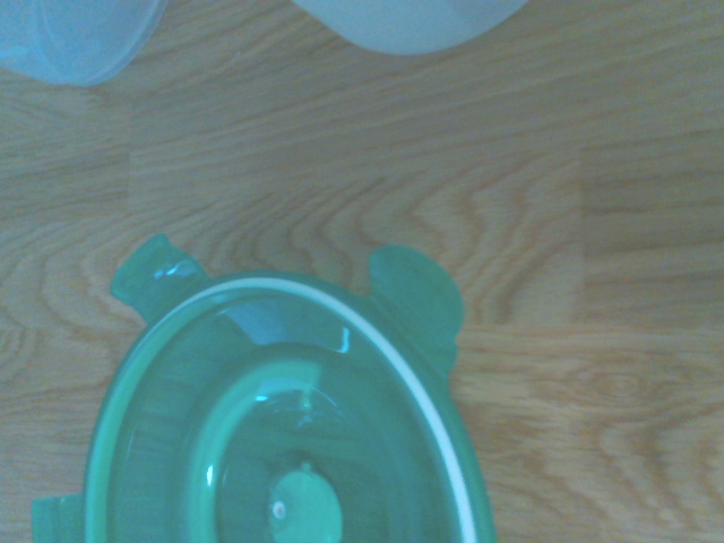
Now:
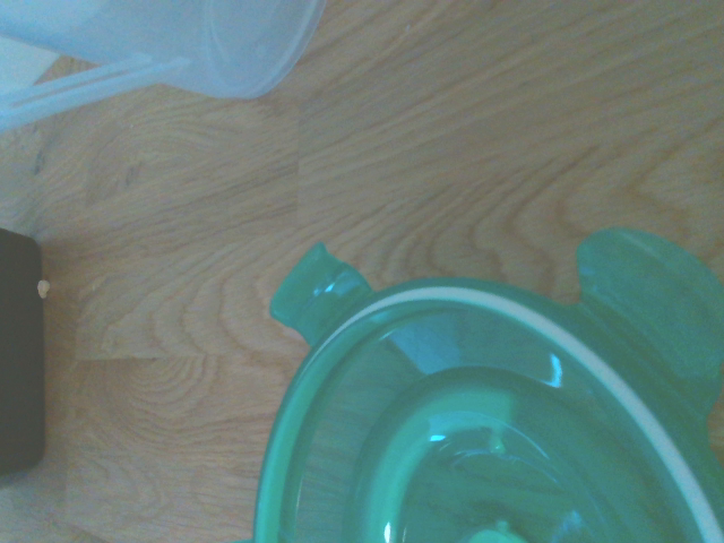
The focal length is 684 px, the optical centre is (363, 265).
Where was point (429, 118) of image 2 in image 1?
[256, 133]
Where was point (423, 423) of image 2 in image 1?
[245, 388]
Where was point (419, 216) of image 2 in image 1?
[244, 216]
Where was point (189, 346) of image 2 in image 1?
[5, 320]
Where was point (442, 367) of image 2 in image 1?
[261, 342]
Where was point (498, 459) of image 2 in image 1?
[302, 414]
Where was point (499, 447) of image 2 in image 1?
[307, 405]
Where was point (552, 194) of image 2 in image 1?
[352, 209]
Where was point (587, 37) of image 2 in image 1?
[383, 92]
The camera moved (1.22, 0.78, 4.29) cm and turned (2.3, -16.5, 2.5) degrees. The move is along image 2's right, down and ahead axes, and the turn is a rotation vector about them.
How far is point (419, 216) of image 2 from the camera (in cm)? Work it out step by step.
Same point in image 1: (244, 216)
Lens distortion: small
Without the rotation = (244, 216) rotated by (-2.3, 16.5, -2.5) degrees = (441, 245)
Shift in y = 245 - 216 = 29 px
Pixels from centre = 245 - 265 = -20 px
Depth = (focal length * move down - pixels from centre * move ahead) / shift = (684 * 0.78 - (-20) * 4.29) / 29 = (533.52 - (-85.8)) / 29 = 619.32 / 29 = 21.4 cm
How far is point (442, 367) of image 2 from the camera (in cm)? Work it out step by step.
Same point in image 1: (261, 342)
Lens distortion: small
Without the rotation = (261, 342) rotated by (-2.3, 16.5, -2.5) degrees = (463, 370)
Shift in x = 463 - 442 = 21 px
Pixels from centre = 463 - 363 = 100 px
Depth = (focal length * move right - pixels from centre * move ahead) / shift = (684 * 1.22 - 100 * 4.29) / 21 = (834.48 - 429) / 21 = 405.48 / 21 = 19.3 cm
